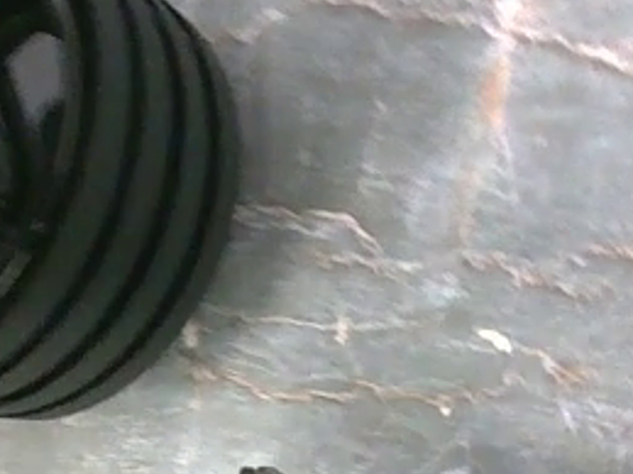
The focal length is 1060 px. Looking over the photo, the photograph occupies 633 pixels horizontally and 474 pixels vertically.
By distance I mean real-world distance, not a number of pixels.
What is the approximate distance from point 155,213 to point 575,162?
66 mm

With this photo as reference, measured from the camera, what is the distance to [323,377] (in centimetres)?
19.5

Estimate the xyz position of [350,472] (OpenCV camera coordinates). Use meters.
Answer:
(0.006, 0.042, 0.189)

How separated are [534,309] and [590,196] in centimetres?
1.9

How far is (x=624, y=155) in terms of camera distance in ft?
0.58

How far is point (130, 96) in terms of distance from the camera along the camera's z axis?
0.539 feet

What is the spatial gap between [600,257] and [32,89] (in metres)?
0.10

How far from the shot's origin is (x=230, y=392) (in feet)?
0.67

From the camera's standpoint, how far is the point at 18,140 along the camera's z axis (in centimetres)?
18.5

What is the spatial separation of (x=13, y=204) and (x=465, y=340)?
8.0 centimetres

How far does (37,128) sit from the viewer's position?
18.2 cm

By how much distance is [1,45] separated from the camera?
19.3 centimetres

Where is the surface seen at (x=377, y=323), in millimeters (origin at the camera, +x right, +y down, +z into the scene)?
(10, 15, 192)

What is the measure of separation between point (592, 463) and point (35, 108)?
10.8 cm

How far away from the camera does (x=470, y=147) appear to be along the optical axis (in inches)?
7.47

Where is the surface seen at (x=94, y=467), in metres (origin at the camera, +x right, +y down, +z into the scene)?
(-0.046, 0.048, 0.216)

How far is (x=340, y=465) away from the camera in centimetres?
19.0
